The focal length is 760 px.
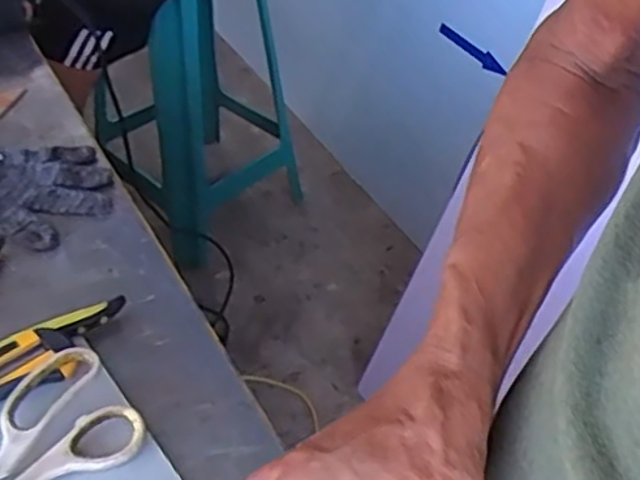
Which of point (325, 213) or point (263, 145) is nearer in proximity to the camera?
point (325, 213)

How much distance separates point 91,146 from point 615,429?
2.076 ft

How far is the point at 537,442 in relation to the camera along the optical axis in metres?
0.282

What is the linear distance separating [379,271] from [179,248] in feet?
1.475

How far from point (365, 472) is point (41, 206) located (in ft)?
1.723

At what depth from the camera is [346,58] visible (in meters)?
1.935

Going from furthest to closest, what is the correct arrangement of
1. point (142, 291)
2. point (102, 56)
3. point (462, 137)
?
point (462, 137)
point (102, 56)
point (142, 291)

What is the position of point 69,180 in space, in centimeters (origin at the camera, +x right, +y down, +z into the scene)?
(-23.1, -5.6, 73.0)

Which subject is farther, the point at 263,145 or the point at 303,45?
the point at 263,145

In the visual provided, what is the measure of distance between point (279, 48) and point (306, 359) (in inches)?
30.61

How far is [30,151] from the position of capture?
0.762m

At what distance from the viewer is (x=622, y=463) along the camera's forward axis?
0.806ft

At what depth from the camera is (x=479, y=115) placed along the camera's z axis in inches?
78.93

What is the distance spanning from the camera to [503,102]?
1.306ft

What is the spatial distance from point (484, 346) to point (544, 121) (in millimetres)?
131

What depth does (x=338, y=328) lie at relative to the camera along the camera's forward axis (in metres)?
1.574

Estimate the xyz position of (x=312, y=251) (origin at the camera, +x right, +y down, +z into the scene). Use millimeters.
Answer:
(-15, 24, 1771)

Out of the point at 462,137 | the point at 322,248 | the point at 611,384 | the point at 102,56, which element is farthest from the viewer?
the point at 462,137

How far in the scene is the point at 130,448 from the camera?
524 mm

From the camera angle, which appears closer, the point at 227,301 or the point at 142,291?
the point at 142,291

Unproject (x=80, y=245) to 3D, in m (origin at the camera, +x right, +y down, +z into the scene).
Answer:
(-0.204, 0.004, 0.676)

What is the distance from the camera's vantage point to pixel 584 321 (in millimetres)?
277

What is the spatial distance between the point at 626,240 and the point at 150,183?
4.692 ft
